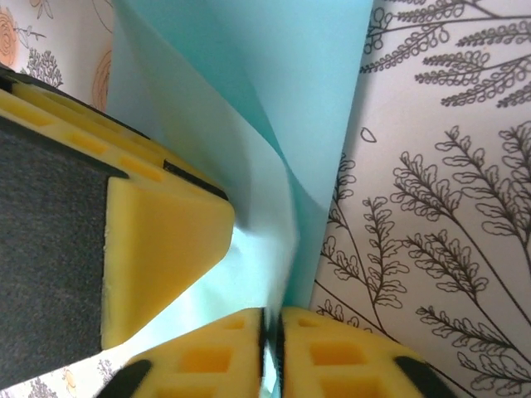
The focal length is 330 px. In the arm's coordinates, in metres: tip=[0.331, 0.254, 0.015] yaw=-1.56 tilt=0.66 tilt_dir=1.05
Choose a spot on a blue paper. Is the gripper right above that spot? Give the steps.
Blue paper: at (246, 82)
Spot straight below the gripper: (272, 322)
Gap right in the picture ≈ -0.006 m
Gap up in the picture ≈ 0.067 m
Picture right, in the arm's axes = (cos(yaw), sin(yaw)) = (cos(-1.56), sin(-1.56)) = (0.011, -1.000)
Picture up, in the arm's axes = (-sin(yaw), cos(yaw)) = (1.000, 0.011)
Move = gap right × picture right + gap up × picture up = -0.006 × (0.011, -1.000) + 0.067 × (1.000, 0.011) = (0.067, 0.007) m
New position = tip + move = (0.331, 0.254) + (0.067, 0.007) = (0.398, 0.261) m
Length of the move = √(0.067² + 0.007²) = 0.067 m
Lined up (within 0.02 m)? 0.067 ≥ 0.02, so no
